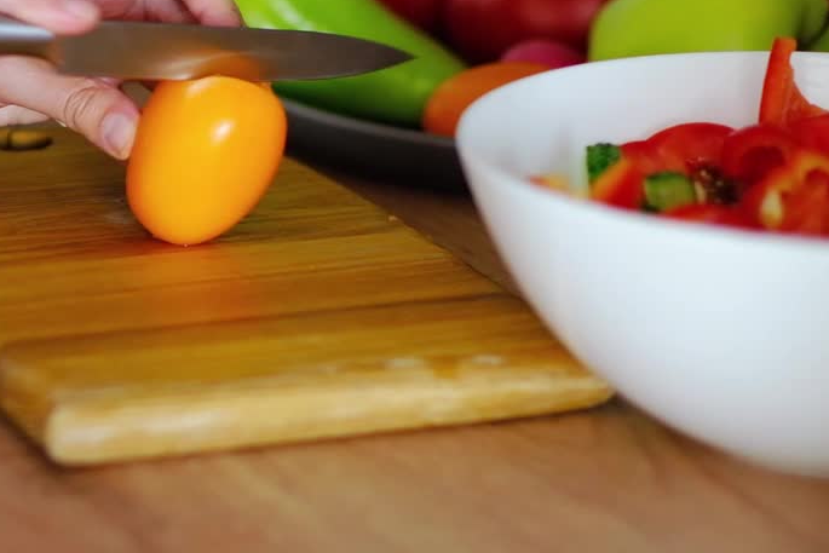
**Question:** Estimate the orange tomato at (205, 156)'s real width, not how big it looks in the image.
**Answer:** Probably around 47 millimetres.

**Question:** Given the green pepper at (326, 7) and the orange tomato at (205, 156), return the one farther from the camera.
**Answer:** The green pepper, I'd say.

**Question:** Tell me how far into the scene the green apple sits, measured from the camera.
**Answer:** Approximately 971 millimetres.

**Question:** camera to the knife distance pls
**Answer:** Maybe 850 millimetres.

